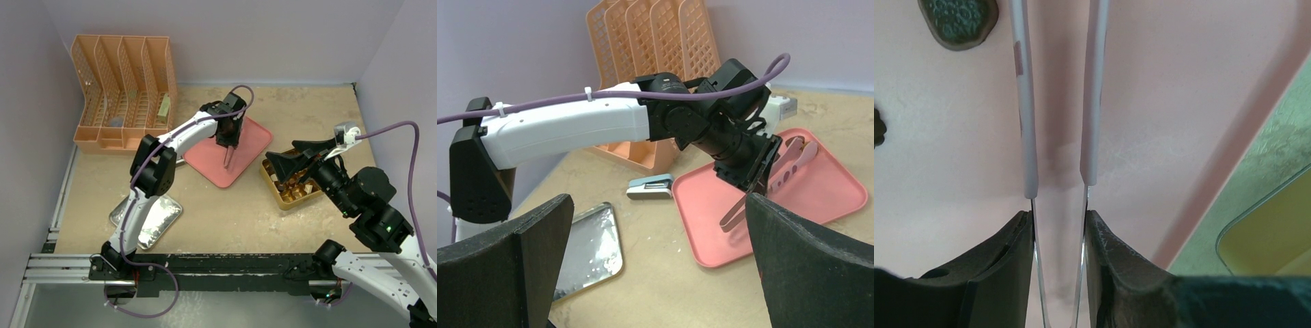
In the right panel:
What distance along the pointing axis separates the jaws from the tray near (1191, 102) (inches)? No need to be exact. 2 in
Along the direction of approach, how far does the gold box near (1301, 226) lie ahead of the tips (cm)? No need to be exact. 1 cm
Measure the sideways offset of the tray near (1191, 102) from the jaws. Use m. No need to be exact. Right 0.07 m
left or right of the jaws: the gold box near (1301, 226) Right
